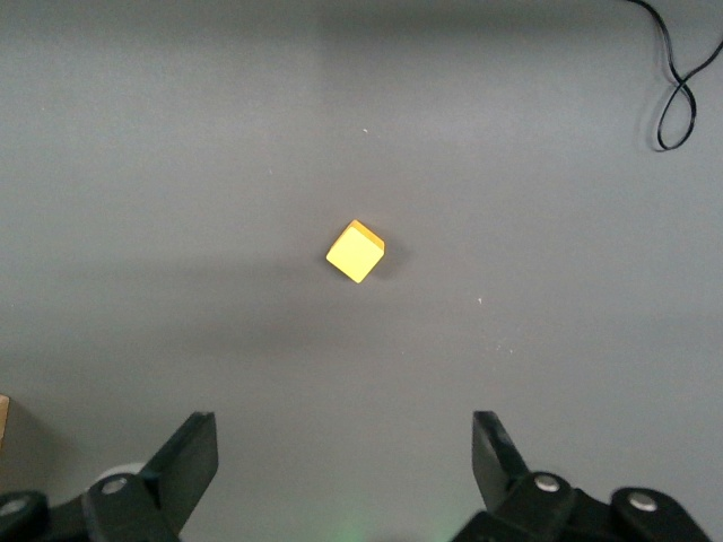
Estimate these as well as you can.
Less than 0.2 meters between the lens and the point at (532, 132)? No
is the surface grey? yes, the surface is a plain grey.
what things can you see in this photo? a yellow block, a black cable, black gripper fingers, and part of a tan object
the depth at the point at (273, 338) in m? Around 0.60 meters
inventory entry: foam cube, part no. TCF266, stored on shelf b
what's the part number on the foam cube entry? the part number is TCF266.
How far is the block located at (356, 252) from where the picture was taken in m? Around 0.50 meters
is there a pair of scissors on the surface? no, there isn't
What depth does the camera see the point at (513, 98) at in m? Around 0.50 meters
